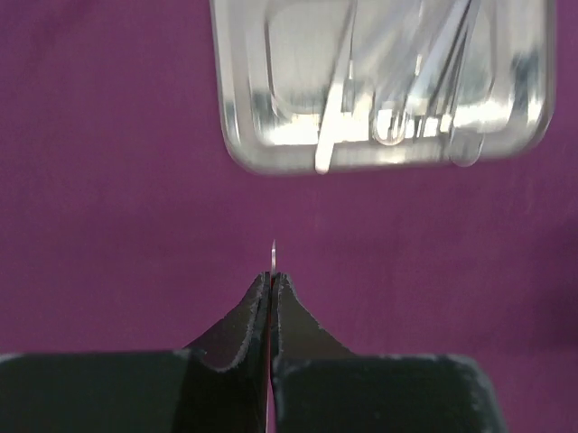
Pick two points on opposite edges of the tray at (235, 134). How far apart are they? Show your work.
Physical size ~ 26.3 cm
Opposite edges: (218, 87), (554, 87)
Size in the image = 554 - 218 = 336 px
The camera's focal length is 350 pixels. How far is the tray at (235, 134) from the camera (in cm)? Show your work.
Depth = focal length * physical size / size in the image = 350 * 26.3 / 336 = 27.4 cm
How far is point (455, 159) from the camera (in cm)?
27.4
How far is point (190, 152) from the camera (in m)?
0.266
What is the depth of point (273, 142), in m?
0.267
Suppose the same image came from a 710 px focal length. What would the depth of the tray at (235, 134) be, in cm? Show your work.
Depth = focal length * physical size / size in the image = 710 * 26.3 / 336 = 55.6 cm
